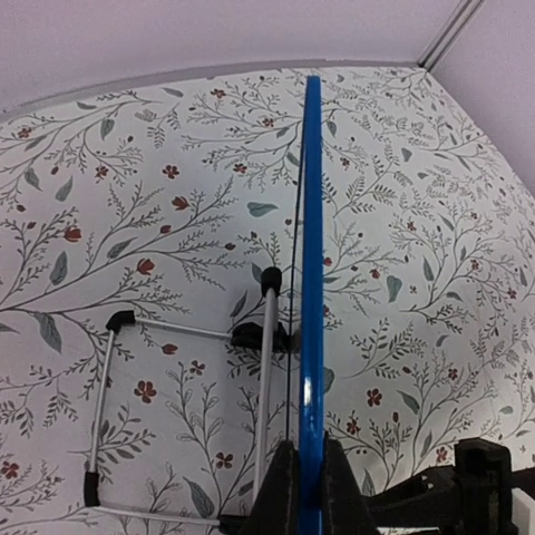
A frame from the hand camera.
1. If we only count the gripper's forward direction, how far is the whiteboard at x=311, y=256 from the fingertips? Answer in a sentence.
The forward distance from the fingertips along the gripper's pointing direction to the whiteboard at x=311, y=256 is 2.9 cm.
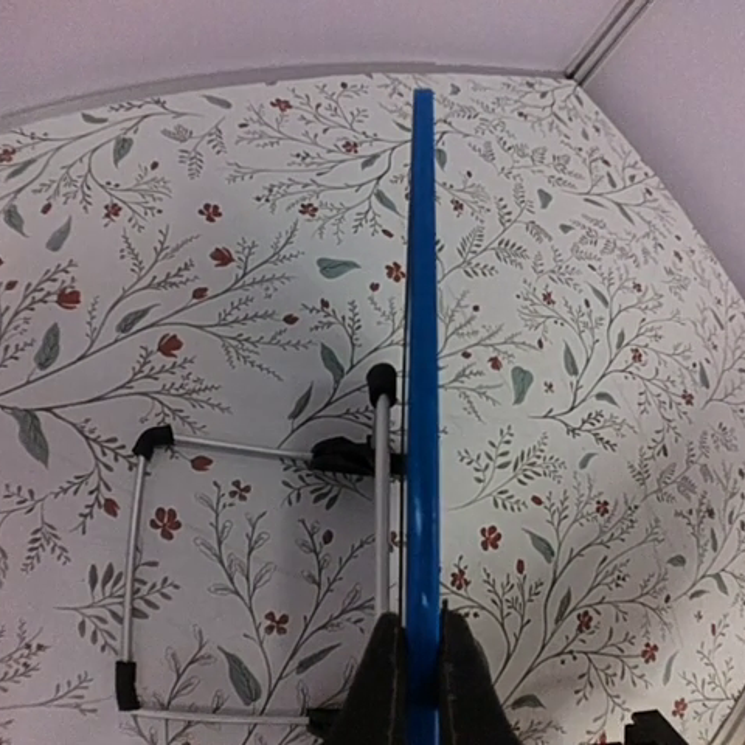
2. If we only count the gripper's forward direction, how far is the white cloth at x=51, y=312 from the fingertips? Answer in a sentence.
The forward distance from the fingertips along the gripper's pointing direction to the white cloth at x=51, y=312 is 19.1 cm.
